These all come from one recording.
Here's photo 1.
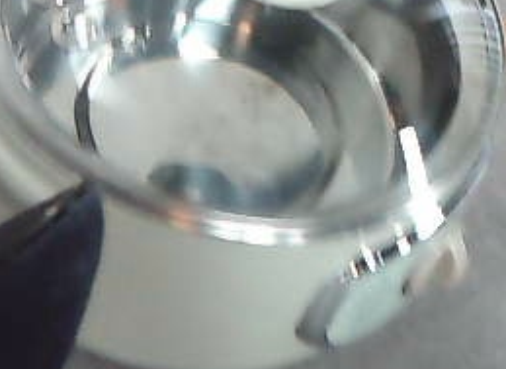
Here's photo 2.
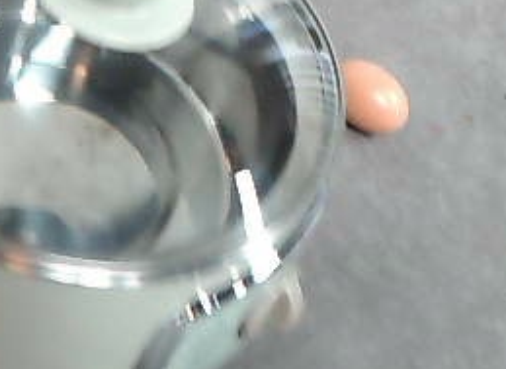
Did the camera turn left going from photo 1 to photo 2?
No
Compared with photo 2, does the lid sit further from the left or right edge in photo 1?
Left
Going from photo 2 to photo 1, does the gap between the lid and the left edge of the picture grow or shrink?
Grow
